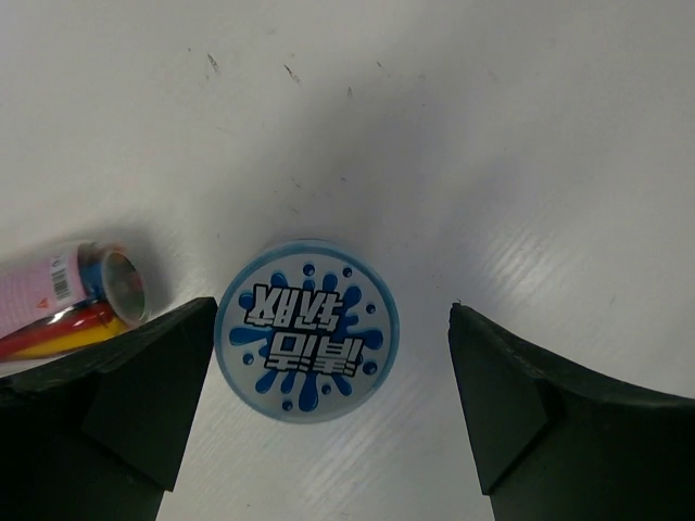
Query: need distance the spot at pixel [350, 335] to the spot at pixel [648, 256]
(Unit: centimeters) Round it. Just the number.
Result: 19
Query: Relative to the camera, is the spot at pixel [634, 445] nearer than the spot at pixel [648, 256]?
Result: yes
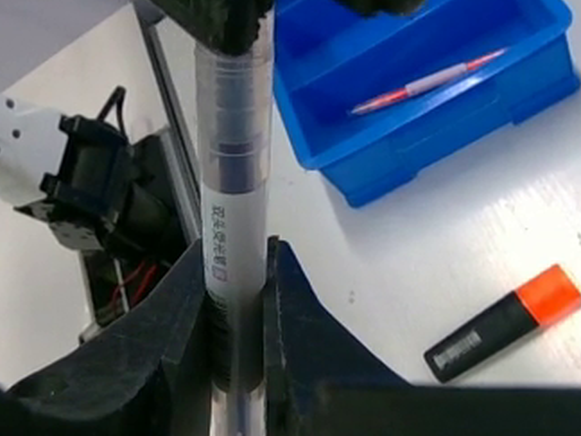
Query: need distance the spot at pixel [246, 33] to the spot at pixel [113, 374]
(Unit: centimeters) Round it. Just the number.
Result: 4
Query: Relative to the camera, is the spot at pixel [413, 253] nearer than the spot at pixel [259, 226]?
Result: no
